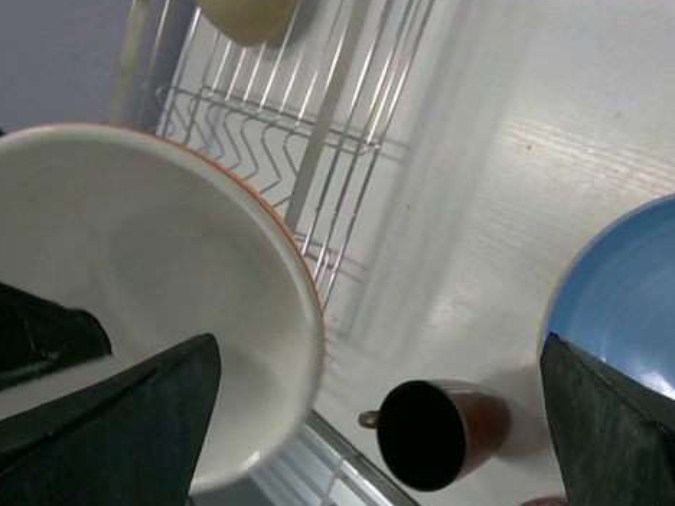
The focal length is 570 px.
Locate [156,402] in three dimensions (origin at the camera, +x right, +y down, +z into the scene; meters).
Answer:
(-0.036, 0.030, 0.115)

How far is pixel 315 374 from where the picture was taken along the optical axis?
0.559 ft

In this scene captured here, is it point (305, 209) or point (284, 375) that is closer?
point (284, 375)

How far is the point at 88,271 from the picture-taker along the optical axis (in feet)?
0.604

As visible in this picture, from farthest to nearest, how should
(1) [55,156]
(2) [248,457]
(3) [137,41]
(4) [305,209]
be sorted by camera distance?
(3) [137,41], (4) [305,209], (2) [248,457], (1) [55,156]

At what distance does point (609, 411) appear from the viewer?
3.71 inches

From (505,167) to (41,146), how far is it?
1.070ft

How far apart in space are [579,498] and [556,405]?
23 millimetres

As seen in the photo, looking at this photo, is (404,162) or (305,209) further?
(305,209)

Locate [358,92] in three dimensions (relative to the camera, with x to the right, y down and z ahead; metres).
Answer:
(0.020, -0.143, 0.516)

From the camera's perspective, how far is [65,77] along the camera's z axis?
0.702m

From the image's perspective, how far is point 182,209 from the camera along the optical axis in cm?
17.2

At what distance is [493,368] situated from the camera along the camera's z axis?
0.399m

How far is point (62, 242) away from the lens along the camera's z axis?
17.8cm

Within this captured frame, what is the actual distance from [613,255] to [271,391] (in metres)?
0.240

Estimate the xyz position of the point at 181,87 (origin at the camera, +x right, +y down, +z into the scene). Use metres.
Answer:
(-0.190, -0.202, 0.725)

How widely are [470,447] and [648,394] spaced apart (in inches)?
9.45

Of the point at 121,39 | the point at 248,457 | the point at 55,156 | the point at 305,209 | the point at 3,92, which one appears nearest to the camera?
the point at 55,156

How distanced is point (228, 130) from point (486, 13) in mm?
320

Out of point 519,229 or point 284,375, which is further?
point 519,229

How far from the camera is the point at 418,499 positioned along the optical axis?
1.415ft

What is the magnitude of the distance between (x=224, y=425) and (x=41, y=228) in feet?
0.267

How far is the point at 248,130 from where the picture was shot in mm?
622
